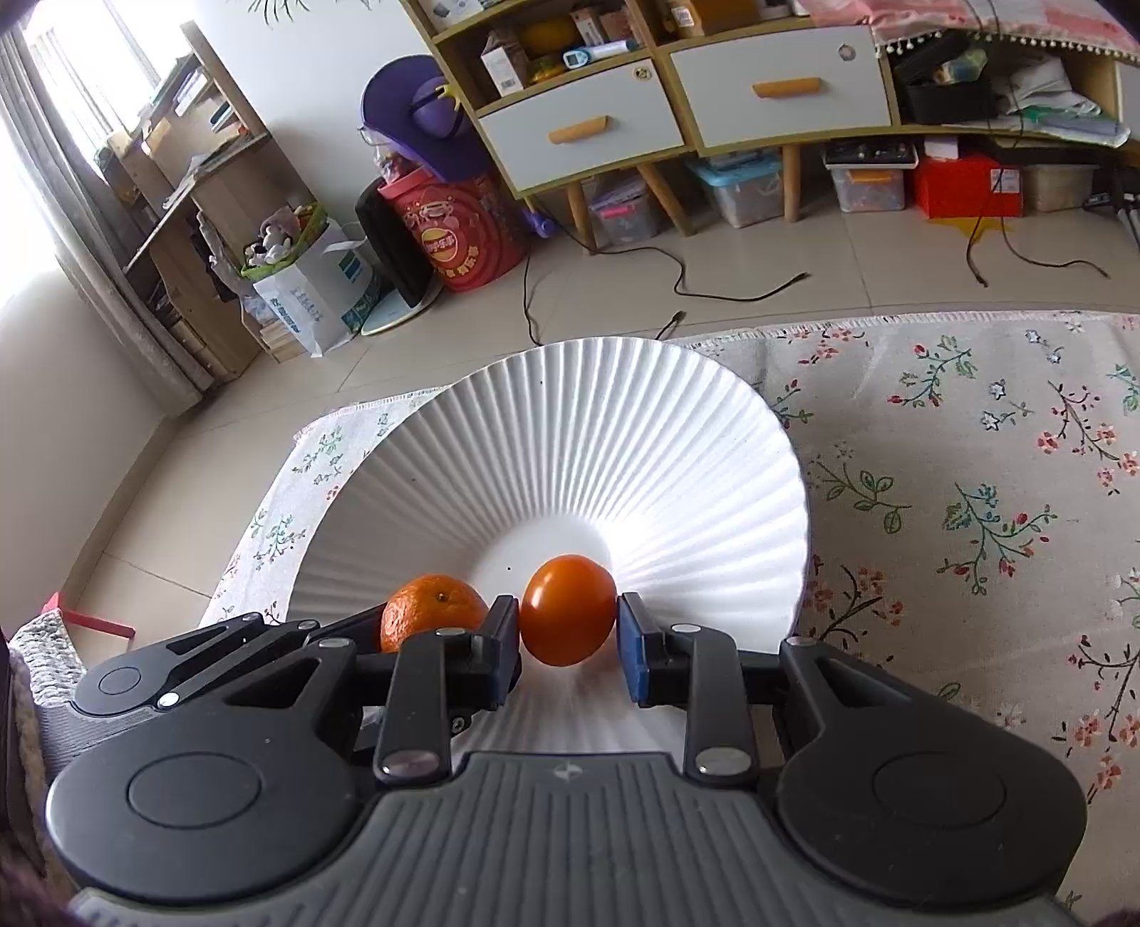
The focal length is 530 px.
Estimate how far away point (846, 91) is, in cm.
60.6
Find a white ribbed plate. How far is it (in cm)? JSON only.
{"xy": [635, 455], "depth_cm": 20.5}
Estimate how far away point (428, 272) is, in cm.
127.2
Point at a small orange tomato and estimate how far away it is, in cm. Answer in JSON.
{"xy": [568, 612], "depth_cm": 13.7}
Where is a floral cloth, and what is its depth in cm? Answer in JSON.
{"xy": [967, 452], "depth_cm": 16.2}
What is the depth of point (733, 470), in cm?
16.6
